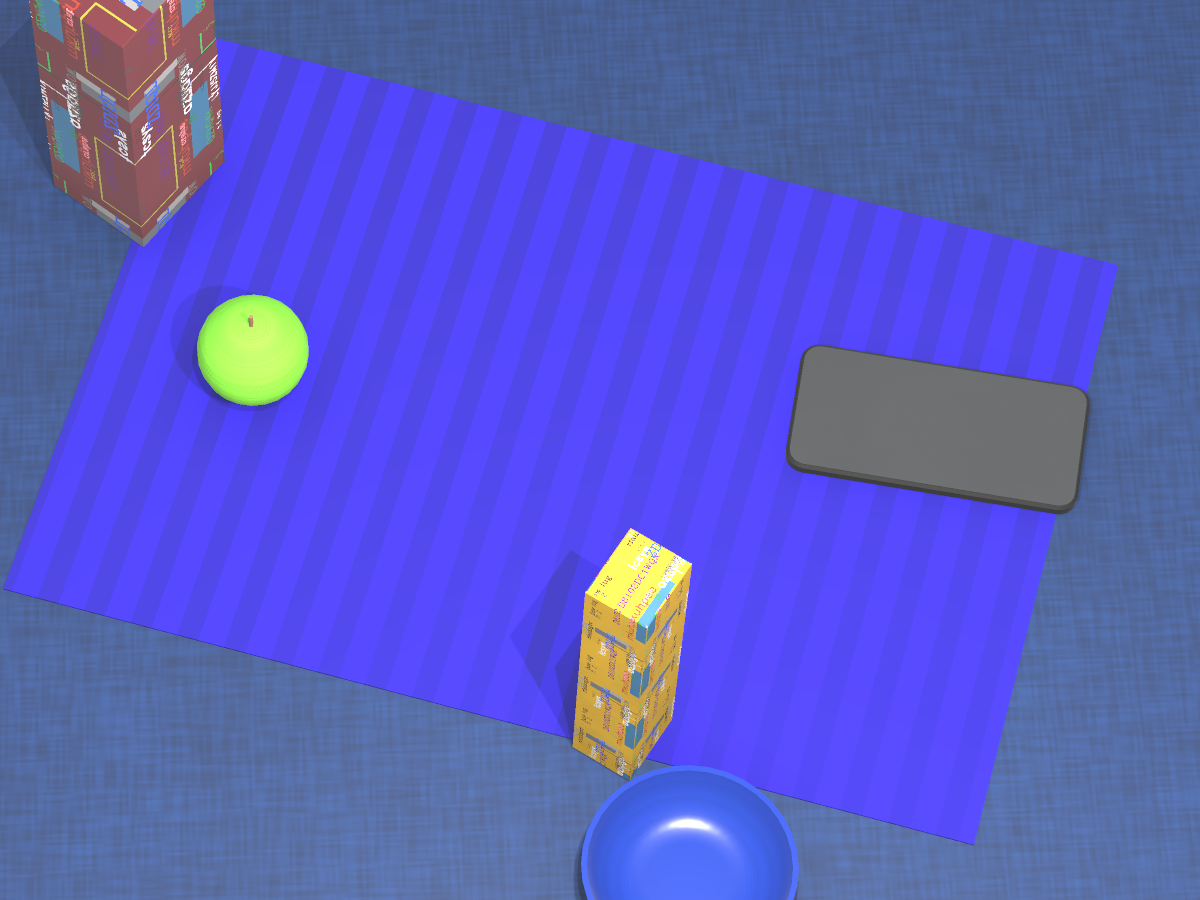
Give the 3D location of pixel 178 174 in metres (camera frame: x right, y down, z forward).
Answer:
(-0.232, -0.152, 2.481)

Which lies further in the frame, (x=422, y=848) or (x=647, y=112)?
(x=647, y=112)

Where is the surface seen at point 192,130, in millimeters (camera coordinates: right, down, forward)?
(-223, -175, 2461)

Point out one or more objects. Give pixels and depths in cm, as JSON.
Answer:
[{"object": "box", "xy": [630, 653], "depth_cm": 223.1}]

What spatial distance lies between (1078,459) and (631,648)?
0.347 meters

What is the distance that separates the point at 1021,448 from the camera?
8.055ft

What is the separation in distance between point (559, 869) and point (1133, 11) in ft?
2.065

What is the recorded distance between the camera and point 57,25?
2348 mm

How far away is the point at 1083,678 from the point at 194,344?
0.519 meters

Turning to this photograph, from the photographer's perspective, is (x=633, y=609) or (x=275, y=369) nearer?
(x=633, y=609)

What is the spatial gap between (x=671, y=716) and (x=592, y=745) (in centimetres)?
4.9

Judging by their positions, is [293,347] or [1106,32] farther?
[1106,32]

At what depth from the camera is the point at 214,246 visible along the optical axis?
8.213 feet

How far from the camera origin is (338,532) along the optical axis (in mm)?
2426

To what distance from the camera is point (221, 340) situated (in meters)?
2.418

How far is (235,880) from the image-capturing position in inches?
91.86

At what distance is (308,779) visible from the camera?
236.1cm

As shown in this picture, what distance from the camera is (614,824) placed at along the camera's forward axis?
2.339 metres
